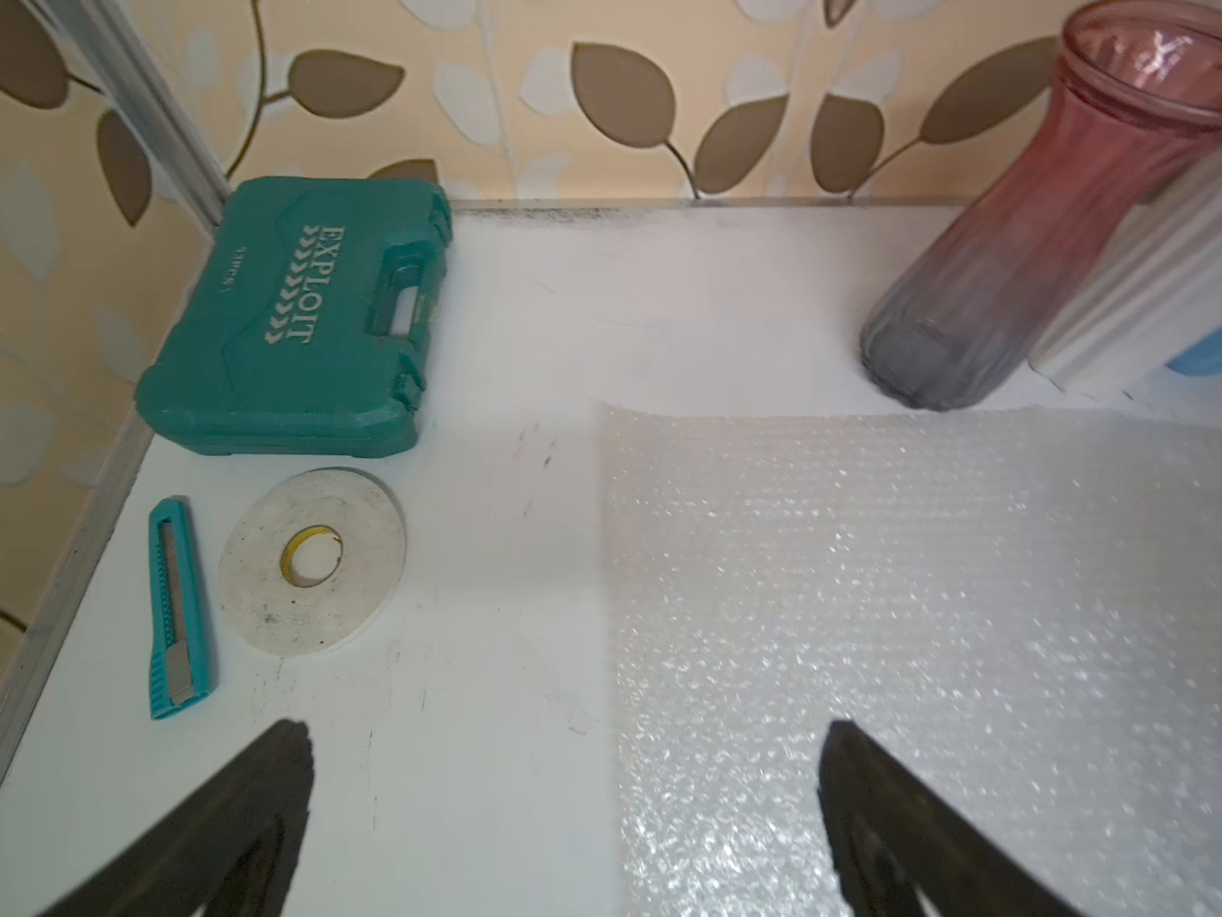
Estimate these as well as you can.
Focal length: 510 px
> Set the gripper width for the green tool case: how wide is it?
approximately 183 mm
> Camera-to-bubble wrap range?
approximately 335 mm
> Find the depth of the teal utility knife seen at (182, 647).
approximately 320 mm
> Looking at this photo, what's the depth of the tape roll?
approximately 333 mm
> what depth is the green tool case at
approximately 366 mm
